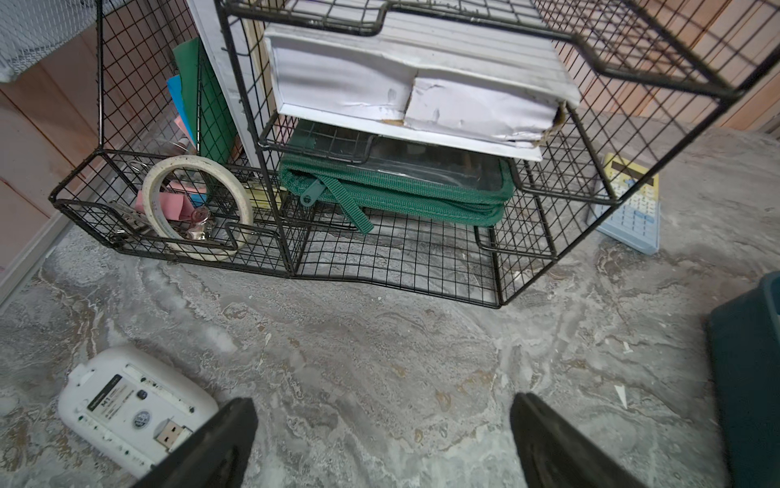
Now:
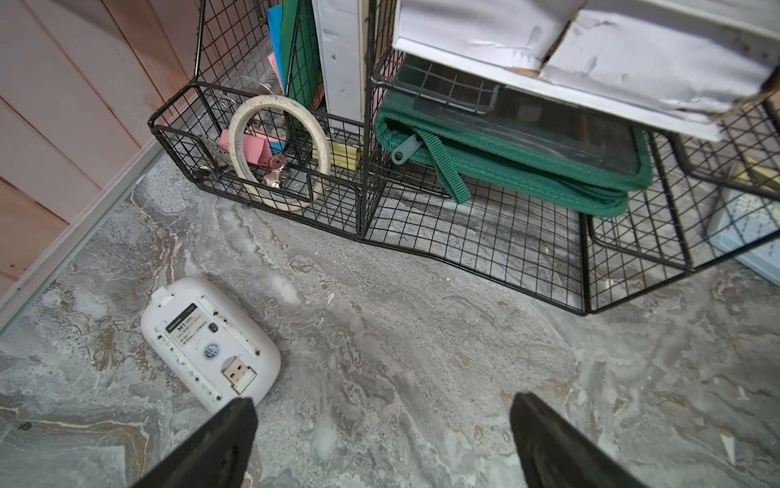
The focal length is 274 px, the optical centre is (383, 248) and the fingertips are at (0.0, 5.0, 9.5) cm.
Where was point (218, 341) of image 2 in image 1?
[148, 407]
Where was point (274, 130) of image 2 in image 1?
[192, 185]
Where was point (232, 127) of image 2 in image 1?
[145, 189]
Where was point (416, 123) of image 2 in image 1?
[315, 171]
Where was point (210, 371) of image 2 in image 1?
[141, 441]
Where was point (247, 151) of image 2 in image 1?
[166, 208]
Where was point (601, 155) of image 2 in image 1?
[478, 175]
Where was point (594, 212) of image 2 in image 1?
[477, 223]
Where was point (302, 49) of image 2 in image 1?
[209, 109]
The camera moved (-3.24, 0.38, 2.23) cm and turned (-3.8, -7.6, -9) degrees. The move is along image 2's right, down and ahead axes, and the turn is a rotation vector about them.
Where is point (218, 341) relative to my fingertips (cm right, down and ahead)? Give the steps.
Match in image 1: (148, 407)
Lens distortion: small
Without the rotation = (148, 407) rotated by (3.8, 7.6, 9) degrees = (193, 339)
Shift in x = 193 − 218 = -25 px
Pixels from centre = 193 − 383 = -190 px
Depth = (focal length × move right − pixels from centre × move ahead) / shift = (274 × (-3.24) − (-190) × 2.23) / (-25) = (-887.76 − (-423.7)) / (-25) = -464.06 / (-25) = 18.6 cm
Right of the camera ≈ -11.2 cm
Down from the camera ≈ 5.9 cm
Offset = (right, down, depth) − fingertips = (-11.2, 5.9, 18.6) − (0.0, 5.0, 9.5) = (-11.2, 0.9, 9.1) cm
If I closed now, would that point be between the fingertips? no
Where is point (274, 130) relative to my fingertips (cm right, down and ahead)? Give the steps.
Match in image 1: (192, 185)
Lens distortion: small
Without the rotation = (192, 185) rotated by (3.8, 7.6, 9) degrees = (251, 146)
Shift in x = 251 − 274 = -23 px
Pixels from centre = 251 − 383 = -132 px
Depth = (focal length × move right − pixels from centre × move ahead) / shift = (274 × (-3.24) − (-132) × 2.23) / (-23) = (-887.76 − (-294.36)) / (-23) = -593.4 / (-23) = 25.8 cm
Right of the camera ≈ -10.3 cm
Down from the camera ≈ -10.4 cm
Offset = (right, down, depth) − fingertips = (-10.3, -10.4, 25.8) − (0.0, 5.0, 9.5) = (-10.3, -15.4, 16.3) cm
If I closed now, would that point be between the fingertips? no
